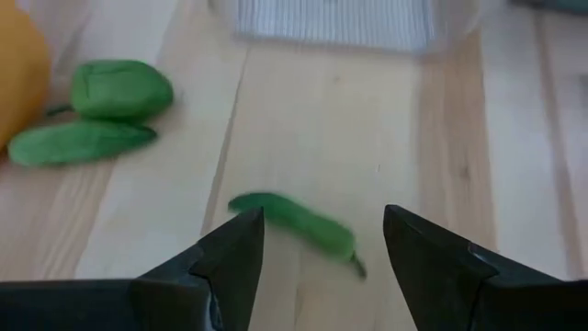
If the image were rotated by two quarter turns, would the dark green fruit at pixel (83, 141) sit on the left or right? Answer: Right
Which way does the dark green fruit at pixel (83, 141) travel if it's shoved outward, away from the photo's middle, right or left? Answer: Left
